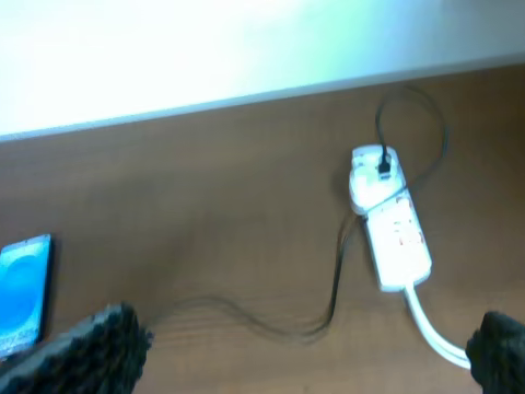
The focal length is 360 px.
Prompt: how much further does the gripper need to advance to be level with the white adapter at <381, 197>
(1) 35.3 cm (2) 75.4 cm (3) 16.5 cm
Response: (1) 35.3 cm

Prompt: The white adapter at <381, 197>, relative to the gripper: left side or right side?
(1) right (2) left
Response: (1) right

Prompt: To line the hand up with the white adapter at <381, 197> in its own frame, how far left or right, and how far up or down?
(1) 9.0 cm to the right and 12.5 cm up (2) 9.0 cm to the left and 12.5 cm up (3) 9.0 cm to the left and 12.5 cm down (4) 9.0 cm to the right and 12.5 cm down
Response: (4) 9.0 cm to the right and 12.5 cm down

